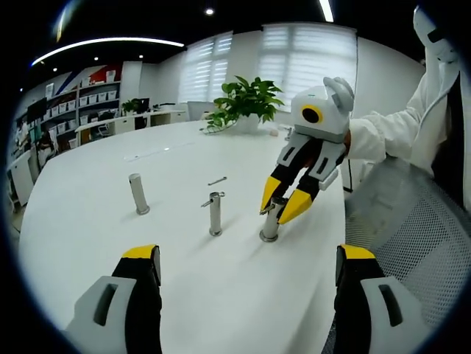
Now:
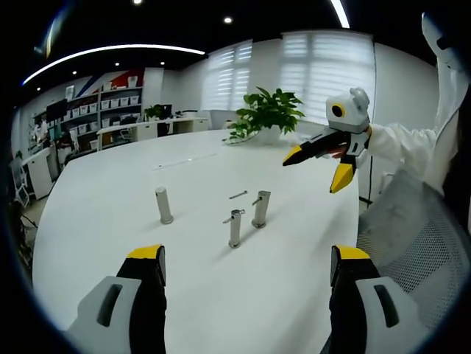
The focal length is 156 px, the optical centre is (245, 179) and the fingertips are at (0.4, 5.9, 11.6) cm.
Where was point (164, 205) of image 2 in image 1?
[139, 194]
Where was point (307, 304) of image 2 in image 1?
[296, 290]
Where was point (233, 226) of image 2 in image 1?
[212, 211]
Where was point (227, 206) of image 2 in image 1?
[204, 193]
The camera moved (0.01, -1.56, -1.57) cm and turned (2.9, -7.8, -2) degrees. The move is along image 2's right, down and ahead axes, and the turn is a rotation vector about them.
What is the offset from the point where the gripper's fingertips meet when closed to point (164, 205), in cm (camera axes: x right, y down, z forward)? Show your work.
In image 1: (139, 194)
Lens distortion: too large to triangulate
Depth ~ 23.4 cm
Right of the camera ~ -13.6 cm
Down from the camera ~ 4.2 cm
Offset = (right, down, depth) - fingertips = (-13.6, 4.2, 23.4) - (0.4, 5.9, 11.6) = (-14.0, -1.7, 11.8) cm
Between the fingers? no
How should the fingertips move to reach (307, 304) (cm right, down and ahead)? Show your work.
In image 1: (296, 290)
Lens distortion: too large to triangulate
Depth ~ 13.5 cm
Right of the camera ~ 7.7 cm
Down from the camera ~ 15.2 cm
Offset = (right, down, depth) - fingertips = (7.7, 15.2, 13.5) - (0.4, 5.9, 11.6) = (7.3, 9.3, 1.9) cm
Between the fingers? no
